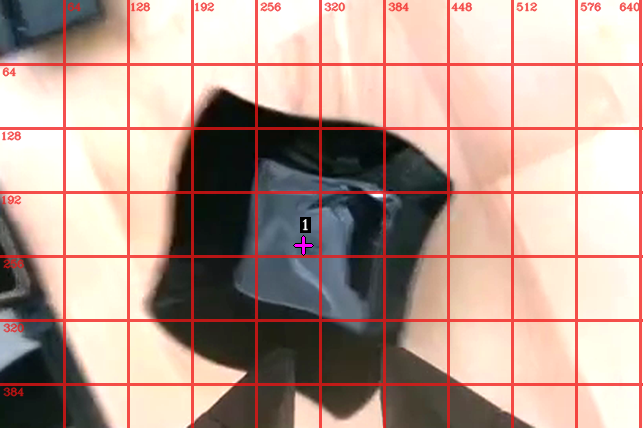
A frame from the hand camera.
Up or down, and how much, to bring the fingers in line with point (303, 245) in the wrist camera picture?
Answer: 10 millimetres up
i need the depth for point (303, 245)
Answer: approximately 158 millimetres
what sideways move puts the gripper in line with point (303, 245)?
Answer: 7 millimetres to the left
